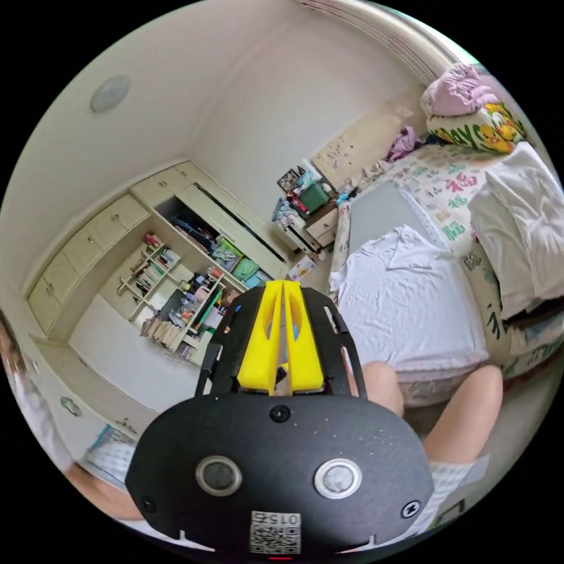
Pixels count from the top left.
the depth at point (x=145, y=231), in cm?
206.0 centimeters.
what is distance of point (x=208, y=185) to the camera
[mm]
2589 millimeters.
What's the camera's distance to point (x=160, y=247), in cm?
222.4 centimeters.
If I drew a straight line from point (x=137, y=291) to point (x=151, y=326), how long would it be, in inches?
30.3 inches.
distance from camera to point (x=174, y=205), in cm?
224.0 centimeters.
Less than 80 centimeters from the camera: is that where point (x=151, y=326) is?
No.
